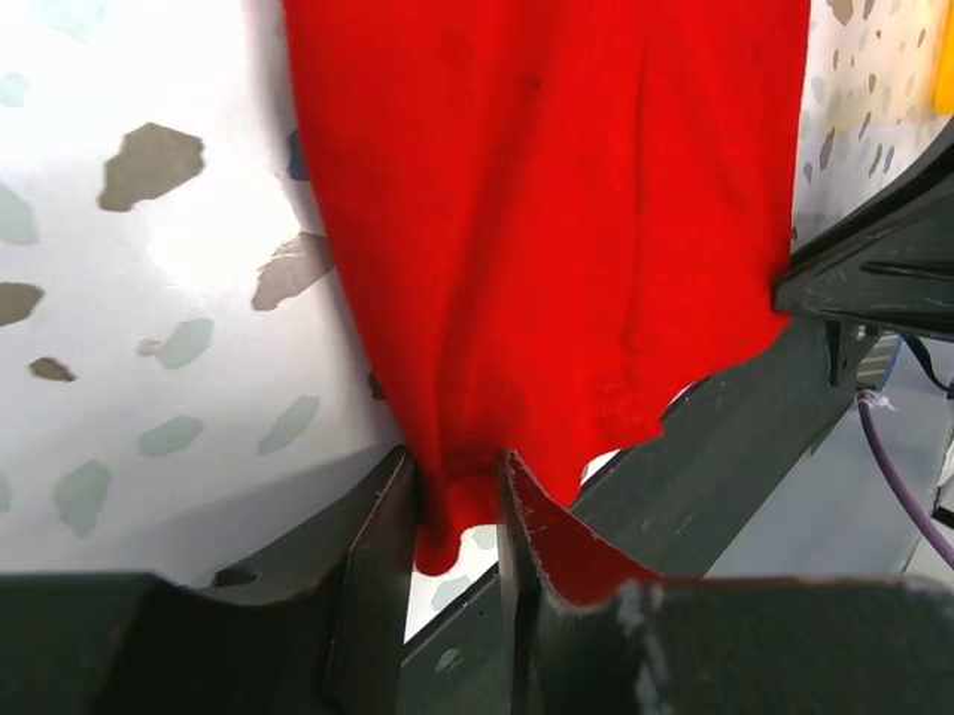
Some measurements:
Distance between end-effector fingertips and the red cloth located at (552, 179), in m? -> 0.076 m.
